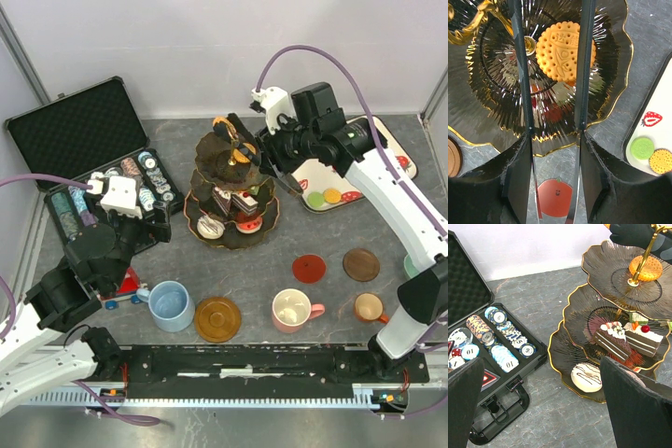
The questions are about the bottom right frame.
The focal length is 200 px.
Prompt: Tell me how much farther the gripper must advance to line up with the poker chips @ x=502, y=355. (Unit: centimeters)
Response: 17.6 centimeters

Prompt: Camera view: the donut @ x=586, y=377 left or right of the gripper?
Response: Right

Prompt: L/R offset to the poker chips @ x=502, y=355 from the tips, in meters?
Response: Left 0.090 meters

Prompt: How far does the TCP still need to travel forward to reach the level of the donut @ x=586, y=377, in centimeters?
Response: 11.7 centimeters

